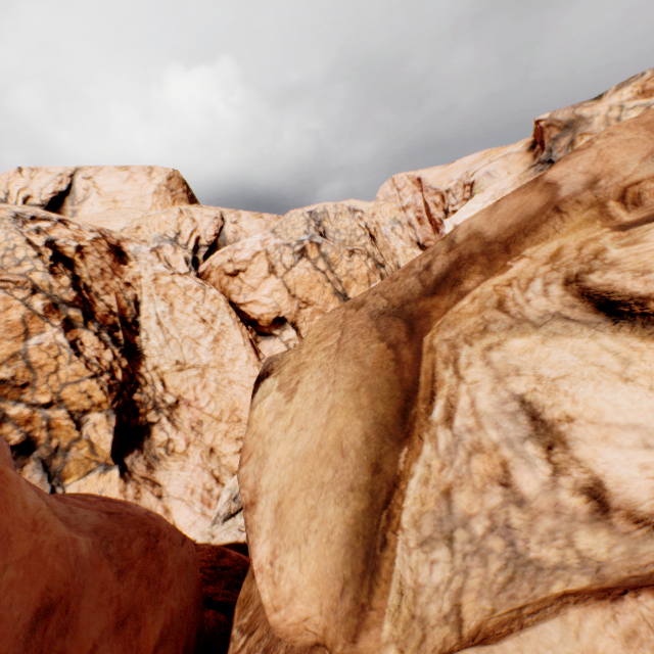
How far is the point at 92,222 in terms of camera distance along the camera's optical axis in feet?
109

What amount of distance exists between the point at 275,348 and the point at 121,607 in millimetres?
26852

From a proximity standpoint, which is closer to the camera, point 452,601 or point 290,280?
point 452,601

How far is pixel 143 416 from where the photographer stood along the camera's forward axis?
73.3ft

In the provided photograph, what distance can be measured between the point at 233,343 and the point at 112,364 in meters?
9.83

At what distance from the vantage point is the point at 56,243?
70.4ft

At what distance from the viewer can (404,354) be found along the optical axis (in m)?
4.78

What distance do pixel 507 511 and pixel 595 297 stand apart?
294 centimetres

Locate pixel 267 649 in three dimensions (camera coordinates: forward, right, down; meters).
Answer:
(4.94, -0.90, 4.87)

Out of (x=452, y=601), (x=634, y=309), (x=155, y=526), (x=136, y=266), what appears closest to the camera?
(x=452, y=601)

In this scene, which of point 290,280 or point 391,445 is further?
point 290,280

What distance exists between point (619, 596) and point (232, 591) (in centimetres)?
1584

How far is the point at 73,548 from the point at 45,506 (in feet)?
2.39

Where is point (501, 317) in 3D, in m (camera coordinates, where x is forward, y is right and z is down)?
(4.81, 2.56, -0.14)

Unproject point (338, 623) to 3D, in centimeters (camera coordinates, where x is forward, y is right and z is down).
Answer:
(282, 10, 256)

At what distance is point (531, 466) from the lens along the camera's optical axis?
8.97 feet

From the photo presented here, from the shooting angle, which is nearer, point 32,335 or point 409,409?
point 409,409

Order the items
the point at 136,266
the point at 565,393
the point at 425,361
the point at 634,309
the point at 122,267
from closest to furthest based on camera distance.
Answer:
the point at 565,393
the point at 634,309
the point at 425,361
the point at 122,267
the point at 136,266

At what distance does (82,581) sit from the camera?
4.47 m

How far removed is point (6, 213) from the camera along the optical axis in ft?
66.3

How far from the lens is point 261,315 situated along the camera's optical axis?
1242 inches

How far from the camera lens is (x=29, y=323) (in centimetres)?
1856

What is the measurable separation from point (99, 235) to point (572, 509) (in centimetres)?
3077
